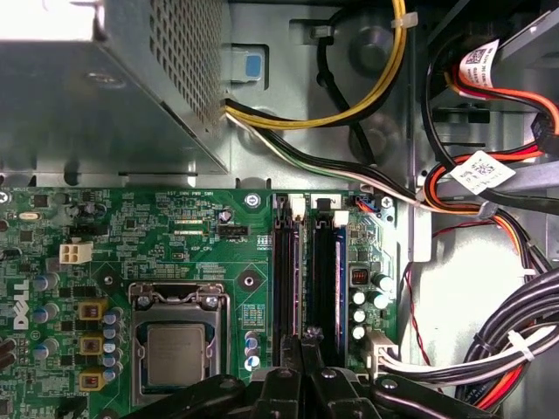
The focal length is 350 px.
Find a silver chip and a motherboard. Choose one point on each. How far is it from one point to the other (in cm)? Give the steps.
Silver chip: at (175, 346), depth ≈ 18.0 cm
Motherboard: at (141, 292), depth ≈ 18.2 cm
Gap in the image plane ≈ 3.4 cm
Depth gap = 18.2 - 18.0 = 0.2 cm
Distance = √(gap in the image plane² + depth gap²) = √(3.4² + 0.2²) = 3.4 cm
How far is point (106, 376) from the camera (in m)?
0.18
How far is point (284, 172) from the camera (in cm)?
19.7
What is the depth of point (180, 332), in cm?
18.0
